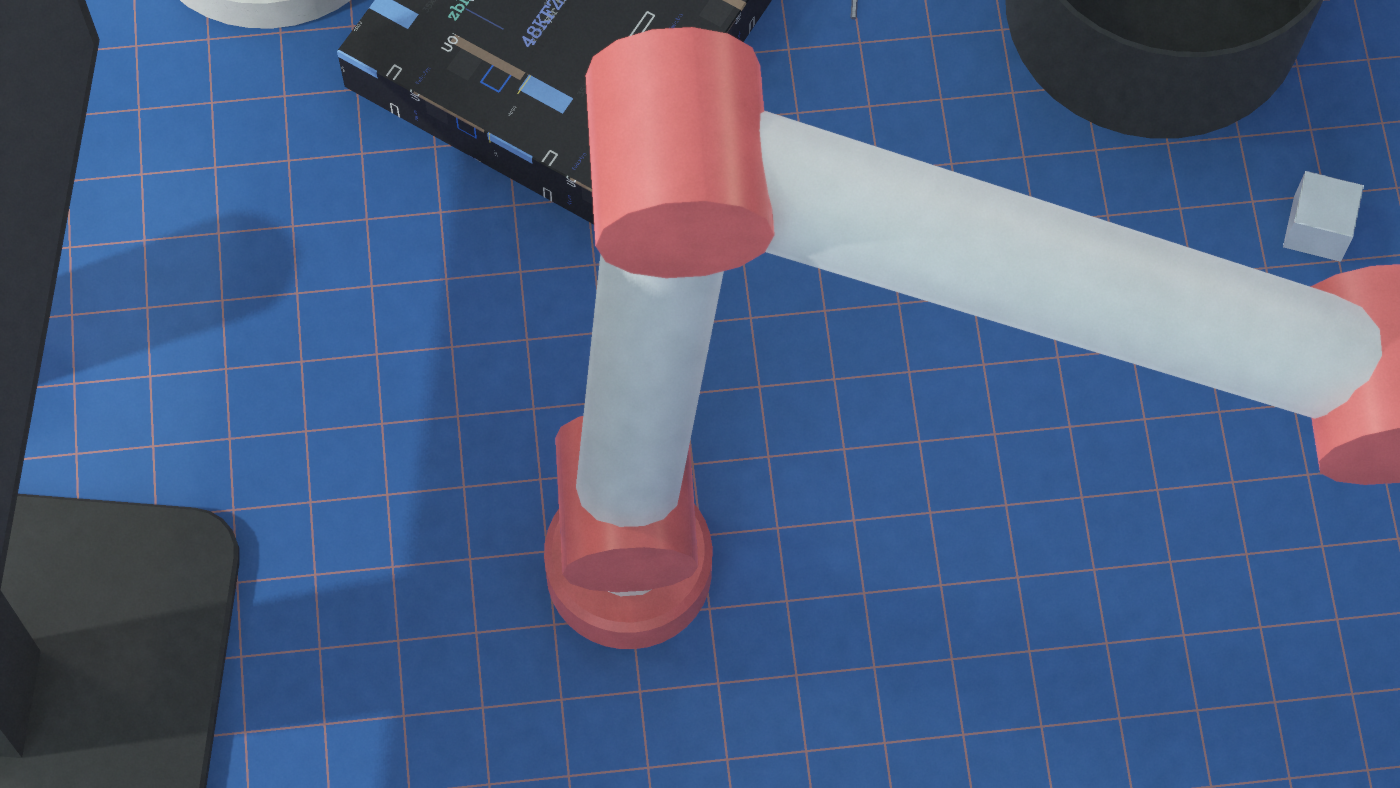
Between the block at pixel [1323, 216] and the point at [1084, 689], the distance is 0.28 metres.
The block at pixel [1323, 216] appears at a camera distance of 1.53 metres.
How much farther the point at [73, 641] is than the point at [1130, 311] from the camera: 0.35 metres.
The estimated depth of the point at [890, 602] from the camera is 1.48 metres.
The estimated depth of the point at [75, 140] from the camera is 1.41 metres.
